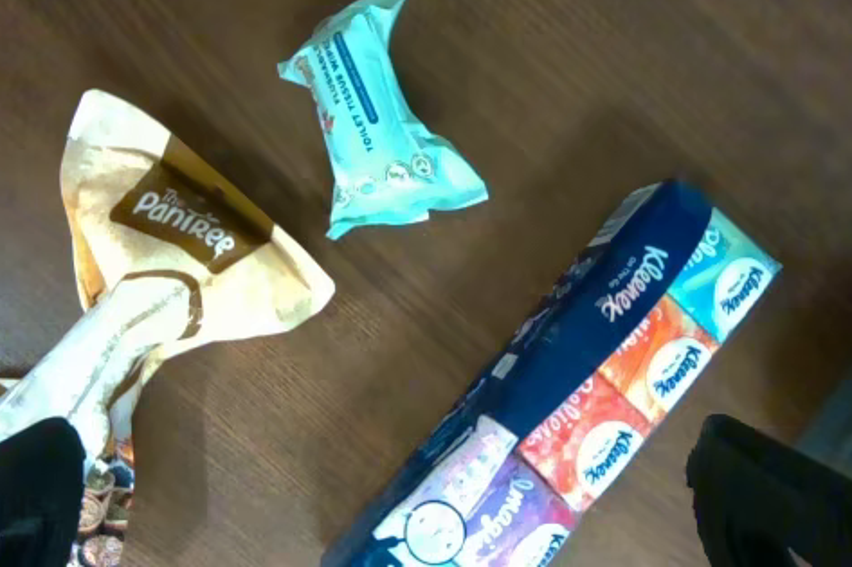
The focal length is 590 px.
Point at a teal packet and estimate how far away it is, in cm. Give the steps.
Location: (402, 173)
Opposite edges: (340, 13), (409, 221)
Span in the image = √((409 − 340)² + (221 − 13)²) = 219 px
Real span ≈ 10.9 cm
Distance from the camera = focal length × real span / span in the image = 590 × 10.9 / 219 = 29.4 cm
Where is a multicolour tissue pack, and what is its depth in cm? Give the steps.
Location: (535, 441)
Opposite edges: (492, 363), (620, 471)
Span in the image = √((620 − 492)² + (471 − 363)²) = 167 px
Real span ≈ 7.8 cm
Distance from the camera = focal length × real span / span in the image = 590 × 7.8 / 167 = 27.6 cm
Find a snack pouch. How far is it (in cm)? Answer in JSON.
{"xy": [199, 278], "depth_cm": 27.1}
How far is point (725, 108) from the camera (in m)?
0.366
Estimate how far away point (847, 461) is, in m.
0.340
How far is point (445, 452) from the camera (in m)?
0.274
